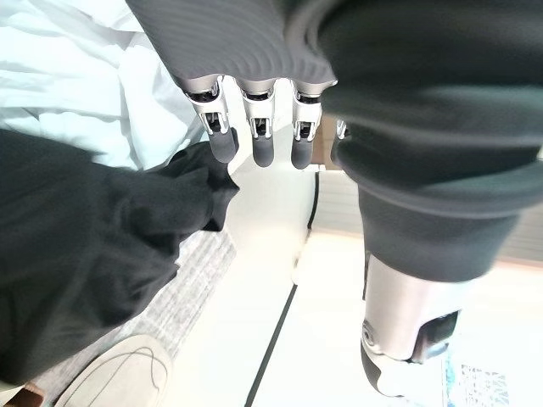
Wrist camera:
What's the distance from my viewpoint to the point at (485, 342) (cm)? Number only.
169.5
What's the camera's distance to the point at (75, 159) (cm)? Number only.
23.3
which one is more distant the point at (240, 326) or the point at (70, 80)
point at (240, 326)
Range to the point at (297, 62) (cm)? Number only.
7.1
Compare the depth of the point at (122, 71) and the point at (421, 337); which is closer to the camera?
point at (421, 337)
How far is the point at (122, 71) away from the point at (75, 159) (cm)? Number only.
8.9
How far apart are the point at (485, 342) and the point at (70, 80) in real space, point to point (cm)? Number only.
230.6
